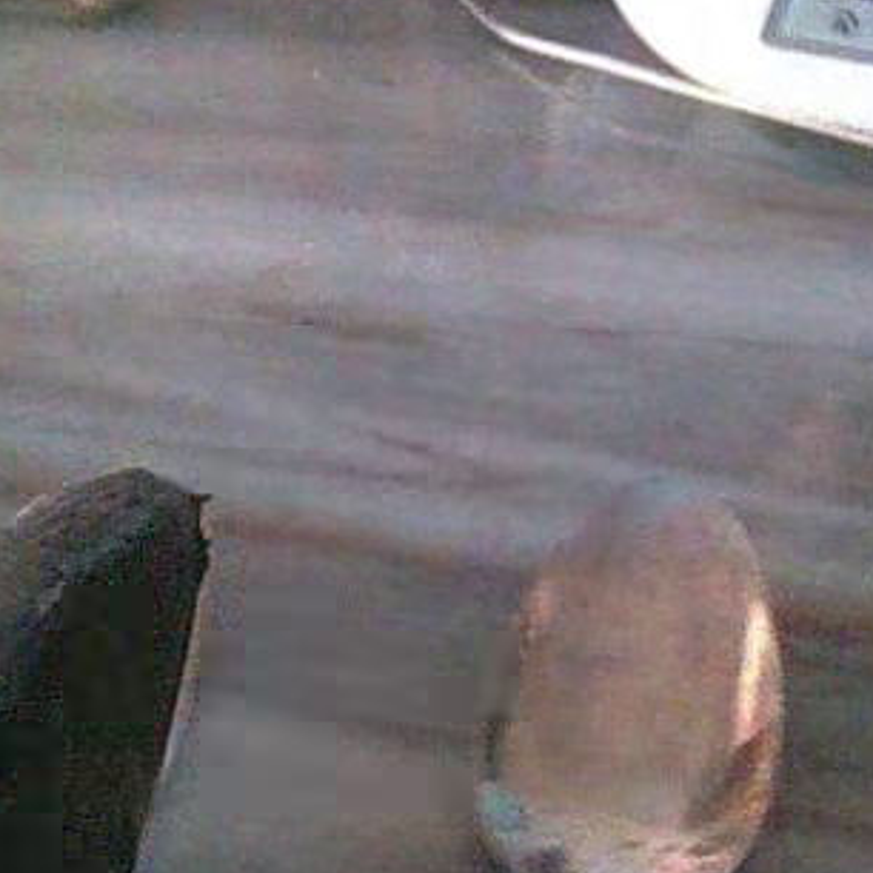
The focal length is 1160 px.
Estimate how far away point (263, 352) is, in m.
0.26
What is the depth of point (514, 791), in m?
0.16
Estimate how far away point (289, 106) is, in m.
0.38
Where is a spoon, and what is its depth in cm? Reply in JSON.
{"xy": [634, 683], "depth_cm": 17.4}
